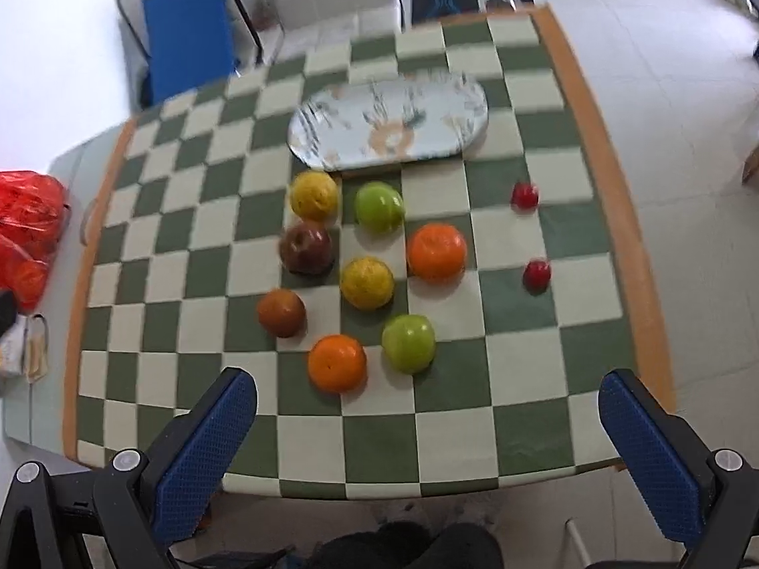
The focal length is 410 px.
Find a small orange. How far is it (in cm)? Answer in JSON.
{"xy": [338, 358], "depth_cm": 39.0}
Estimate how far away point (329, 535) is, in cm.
93.5
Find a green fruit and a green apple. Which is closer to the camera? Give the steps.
Green fruit: pixel (380, 207), depth ≈ 44.8 cm
Green apple: pixel (409, 343), depth ≈ 39.0 cm
Compare the depths: 39.0 < 44.8
Closer: green apple
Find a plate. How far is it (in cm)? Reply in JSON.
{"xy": [380, 123], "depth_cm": 54.6}
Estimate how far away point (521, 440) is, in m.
0.376
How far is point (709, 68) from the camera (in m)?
1.422
